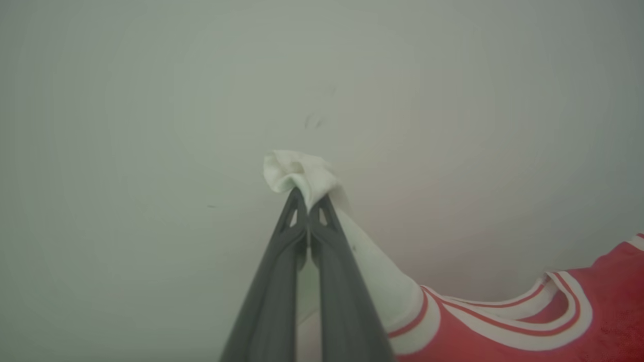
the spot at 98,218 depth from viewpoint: 277 mm
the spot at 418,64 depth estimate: 241 mm
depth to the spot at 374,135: 262 mm
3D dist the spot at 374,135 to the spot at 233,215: 179 mm
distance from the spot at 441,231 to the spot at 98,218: 402 mm
